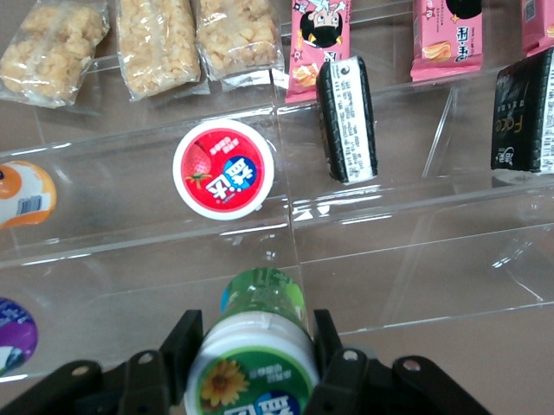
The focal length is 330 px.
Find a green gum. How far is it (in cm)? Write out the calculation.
Position in the image: (255, 345)
Endpoints: (202, 341), (312, 341)
Apparent size = 312 - 202 = 110 px
Physical size ~ 4.4 cm
Depth = focal length * physical size / apparent size = 330 * 4.4 / 110 = 13.2 cm
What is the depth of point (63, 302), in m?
0.251
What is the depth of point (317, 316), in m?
0.136
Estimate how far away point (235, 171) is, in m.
0.177
